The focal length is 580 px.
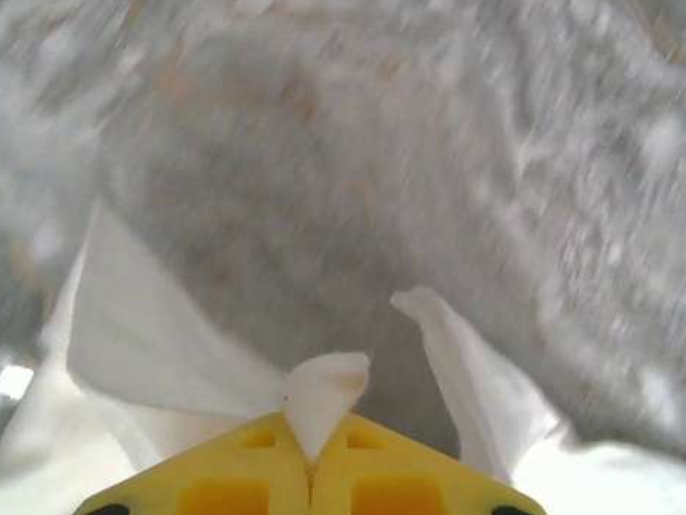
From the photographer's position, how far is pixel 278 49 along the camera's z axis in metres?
0.201

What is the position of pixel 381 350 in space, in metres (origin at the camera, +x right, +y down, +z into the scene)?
(0.015, 0.037, 0.239)

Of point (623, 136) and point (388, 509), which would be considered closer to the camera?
point (388, 509)

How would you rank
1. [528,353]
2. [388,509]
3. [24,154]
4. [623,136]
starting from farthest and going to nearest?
[528,353]
[623,136]
[24,154]
[388,509]

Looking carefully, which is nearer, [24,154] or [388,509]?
[388,509]

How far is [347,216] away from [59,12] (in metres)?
0.125

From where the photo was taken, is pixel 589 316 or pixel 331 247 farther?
pixel 589 316

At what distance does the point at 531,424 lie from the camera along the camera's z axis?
0.252 m

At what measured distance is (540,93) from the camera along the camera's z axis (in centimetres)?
21.8

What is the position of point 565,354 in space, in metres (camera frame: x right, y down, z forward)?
(0.092, 0.040, 0.250)

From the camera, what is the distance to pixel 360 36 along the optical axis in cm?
20.3

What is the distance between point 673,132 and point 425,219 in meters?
0.101

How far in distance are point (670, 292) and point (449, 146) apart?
0.114 m

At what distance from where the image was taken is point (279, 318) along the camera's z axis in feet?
0.752

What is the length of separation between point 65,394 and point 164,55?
0.447ft

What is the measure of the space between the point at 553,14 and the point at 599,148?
54mm

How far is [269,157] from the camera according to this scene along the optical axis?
0.211 meters

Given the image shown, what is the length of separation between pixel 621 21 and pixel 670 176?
0.063 m

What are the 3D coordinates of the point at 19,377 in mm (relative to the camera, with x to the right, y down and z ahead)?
(-128, 48, 222)

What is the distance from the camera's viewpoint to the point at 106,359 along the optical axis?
8.66 inches

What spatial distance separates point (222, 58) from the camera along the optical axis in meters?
0.199

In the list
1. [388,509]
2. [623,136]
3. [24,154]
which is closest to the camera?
[388,509]

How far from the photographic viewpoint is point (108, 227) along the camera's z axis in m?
0.211
